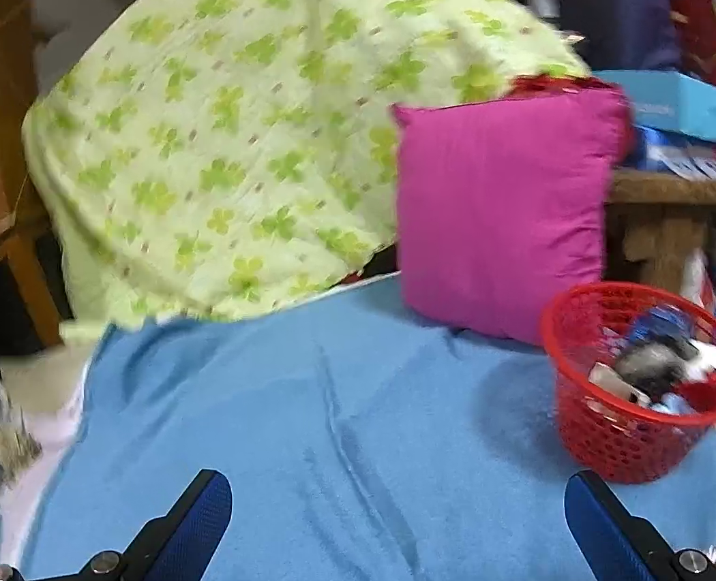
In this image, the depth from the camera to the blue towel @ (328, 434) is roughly 49.7 cm.
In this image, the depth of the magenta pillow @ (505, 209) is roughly 51.6 cm.
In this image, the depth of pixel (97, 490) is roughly 48.0 cm.
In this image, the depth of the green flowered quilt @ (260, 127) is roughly 110.2 cm.
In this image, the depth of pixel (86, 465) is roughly 54.5 cm.
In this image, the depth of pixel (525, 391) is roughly 50.0 cm.
